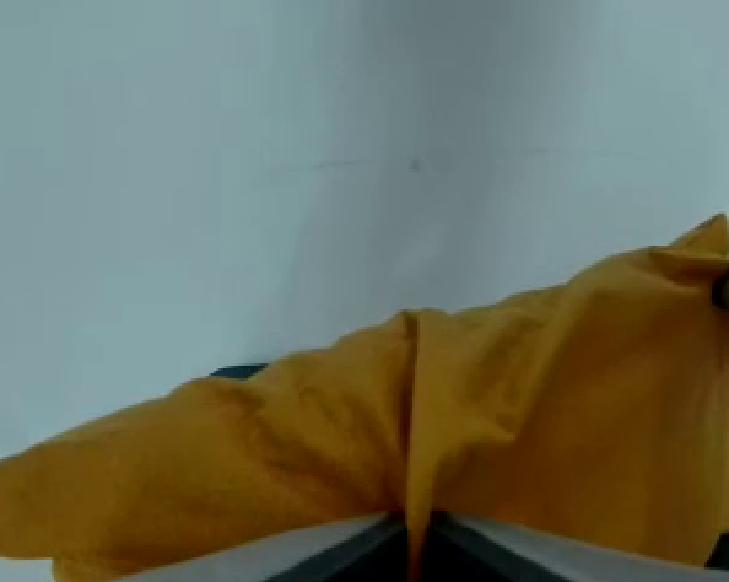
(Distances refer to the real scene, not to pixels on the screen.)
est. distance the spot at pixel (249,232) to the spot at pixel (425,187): 23.2 centimetres
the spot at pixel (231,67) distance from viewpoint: 39.9 centimetres
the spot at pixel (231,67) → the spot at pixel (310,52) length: 9.0 centimetres
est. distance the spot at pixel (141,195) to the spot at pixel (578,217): 58.4 centimetres
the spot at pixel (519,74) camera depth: 40.6 centimetres
